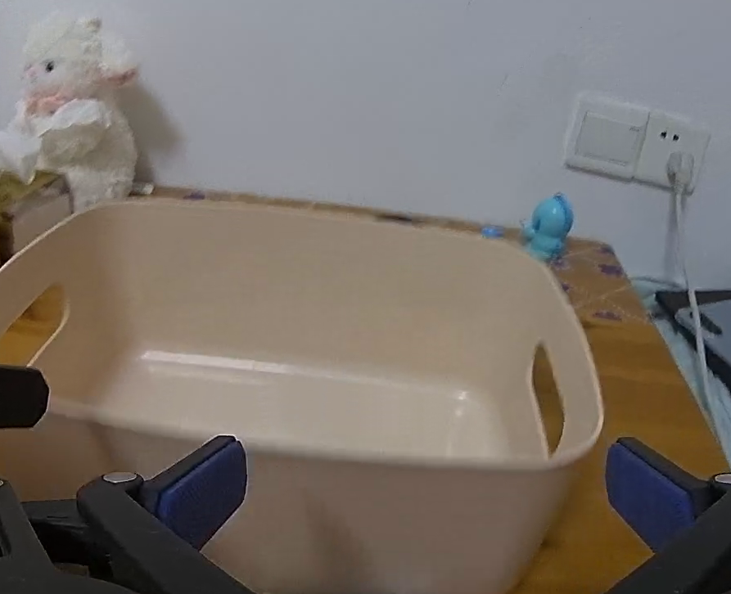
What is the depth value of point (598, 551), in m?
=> 0.305 meters.
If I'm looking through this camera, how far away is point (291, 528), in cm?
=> 22.7 centimeters.
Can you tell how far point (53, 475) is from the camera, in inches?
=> 9.0 inches.
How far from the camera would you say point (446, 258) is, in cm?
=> 37.8 centimeters.
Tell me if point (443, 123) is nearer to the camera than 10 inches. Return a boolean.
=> False
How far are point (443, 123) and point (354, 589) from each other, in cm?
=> 53.6 centimeters.
